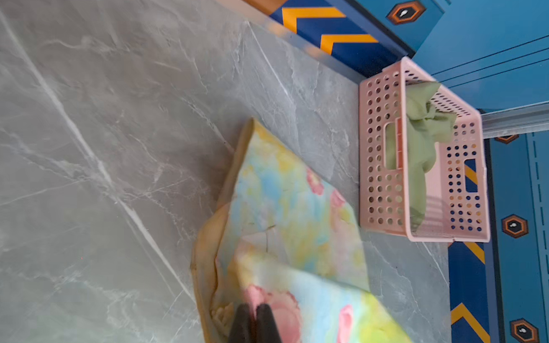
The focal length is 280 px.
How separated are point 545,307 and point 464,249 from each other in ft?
0.507

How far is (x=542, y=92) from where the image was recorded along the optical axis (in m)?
0.581

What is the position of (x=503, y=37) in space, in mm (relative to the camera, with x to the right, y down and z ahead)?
(334, -184, 431)

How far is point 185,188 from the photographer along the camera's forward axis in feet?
0.923

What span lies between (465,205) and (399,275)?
0.761 ft

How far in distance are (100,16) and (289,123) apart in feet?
0.785

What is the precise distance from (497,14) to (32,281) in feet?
1.887

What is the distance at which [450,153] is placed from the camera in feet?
2.180

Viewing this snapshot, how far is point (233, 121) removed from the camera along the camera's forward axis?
32.5 centimetres

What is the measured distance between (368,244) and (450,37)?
0.323 meters

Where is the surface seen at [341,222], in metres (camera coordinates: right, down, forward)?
(0.087, 0.062, 0.382)

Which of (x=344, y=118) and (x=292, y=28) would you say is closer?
(x=292, y=28)

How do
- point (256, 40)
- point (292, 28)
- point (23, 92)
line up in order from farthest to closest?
1. point (292, 28)
2. point (256, 40)
3. point (23, 92)

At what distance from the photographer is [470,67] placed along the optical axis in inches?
20.03

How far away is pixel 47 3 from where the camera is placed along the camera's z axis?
214 mm

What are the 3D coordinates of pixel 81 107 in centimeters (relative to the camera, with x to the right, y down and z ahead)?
(-16.5, -5.1, 22.6)

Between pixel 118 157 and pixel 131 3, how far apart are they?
0.142 metres

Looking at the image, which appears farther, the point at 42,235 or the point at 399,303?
the point at 399,303

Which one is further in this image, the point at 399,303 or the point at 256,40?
the point at 399,303

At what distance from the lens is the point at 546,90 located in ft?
1.874

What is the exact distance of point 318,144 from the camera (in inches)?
16.44

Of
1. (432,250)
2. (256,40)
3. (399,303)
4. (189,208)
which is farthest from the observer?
(432,250)

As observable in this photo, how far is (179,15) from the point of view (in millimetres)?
289
